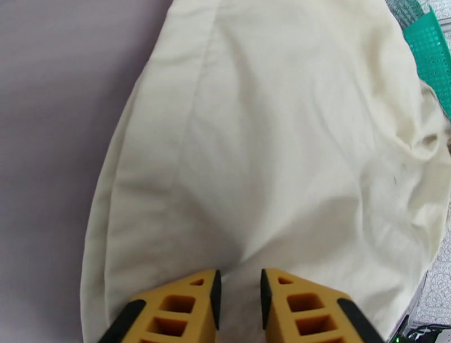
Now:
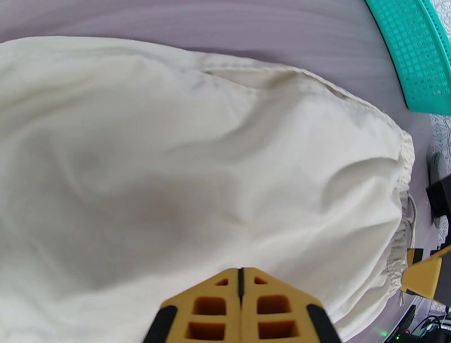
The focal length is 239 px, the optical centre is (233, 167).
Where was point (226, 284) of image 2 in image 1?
on the gripper
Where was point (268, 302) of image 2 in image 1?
on the gripper
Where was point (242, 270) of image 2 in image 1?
on the gripper
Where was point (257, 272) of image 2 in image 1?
on the gripper
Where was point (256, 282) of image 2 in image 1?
on the gripper
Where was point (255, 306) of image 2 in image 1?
on the gripper
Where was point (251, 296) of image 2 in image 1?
on the gripper
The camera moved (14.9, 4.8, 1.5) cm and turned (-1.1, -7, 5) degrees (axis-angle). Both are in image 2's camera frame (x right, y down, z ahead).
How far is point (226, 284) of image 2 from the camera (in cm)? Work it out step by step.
Match in image 1: it moves with the camera, so can't triangulate
Estimated depth ≈ 7.8 cm
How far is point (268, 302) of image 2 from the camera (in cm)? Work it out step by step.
Match in image 1: it moves with the camera, so can't triangulate
Estimated depth ≈ 6.9 cm
